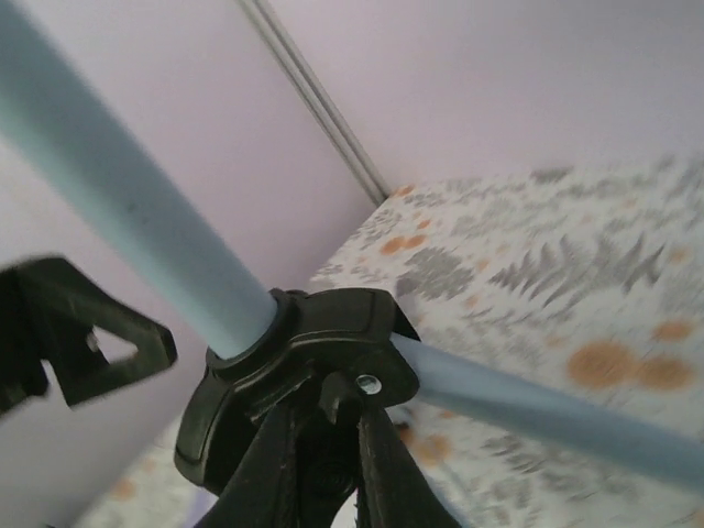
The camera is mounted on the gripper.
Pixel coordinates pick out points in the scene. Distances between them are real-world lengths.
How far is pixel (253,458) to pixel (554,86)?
That's roughly 55.6 cm.
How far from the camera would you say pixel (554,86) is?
52.4 cm from the camera.
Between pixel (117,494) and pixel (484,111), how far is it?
About 68.3 cm apart.
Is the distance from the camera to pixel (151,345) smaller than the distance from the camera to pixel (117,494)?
yep
